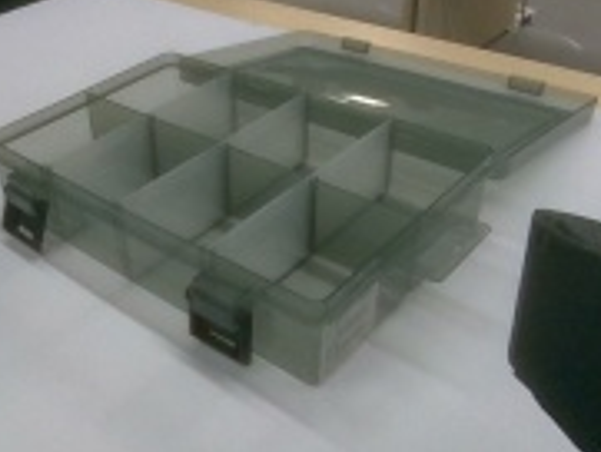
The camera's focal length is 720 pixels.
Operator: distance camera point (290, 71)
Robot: About 476 mm.
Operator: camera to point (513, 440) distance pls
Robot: 252 mm, roughly.
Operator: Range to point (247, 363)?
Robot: About 265 mm.
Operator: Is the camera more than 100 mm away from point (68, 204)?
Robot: Yes.
